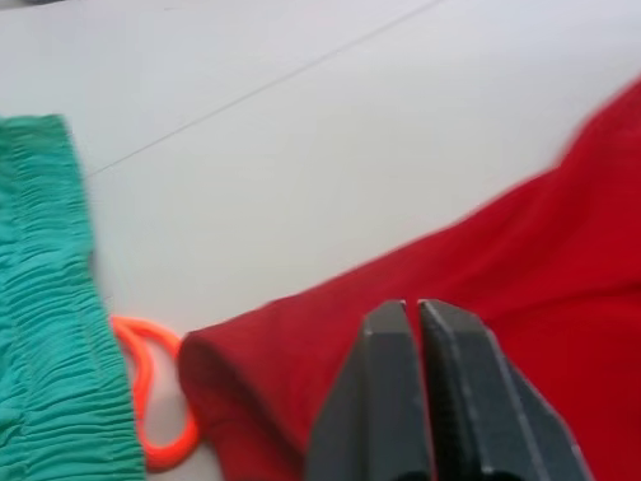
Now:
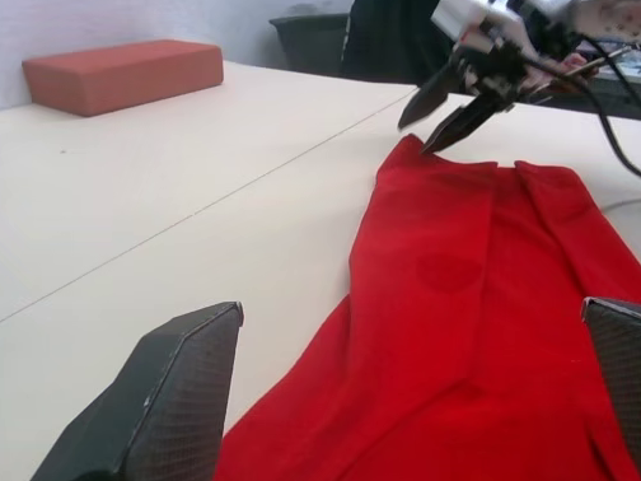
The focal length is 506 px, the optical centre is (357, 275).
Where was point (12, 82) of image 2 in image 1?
out of view
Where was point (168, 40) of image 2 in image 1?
out of view
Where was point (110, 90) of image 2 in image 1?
out of view
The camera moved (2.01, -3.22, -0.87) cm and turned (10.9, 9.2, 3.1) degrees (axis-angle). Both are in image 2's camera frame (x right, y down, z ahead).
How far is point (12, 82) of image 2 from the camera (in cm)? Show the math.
Match in image 1: out of view, so can't triangulate
Depth by eye: about 62.2 cm
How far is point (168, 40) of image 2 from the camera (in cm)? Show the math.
Match in image 1: out of view, so can't triangulate
Depth by eye: about 77.5 cm
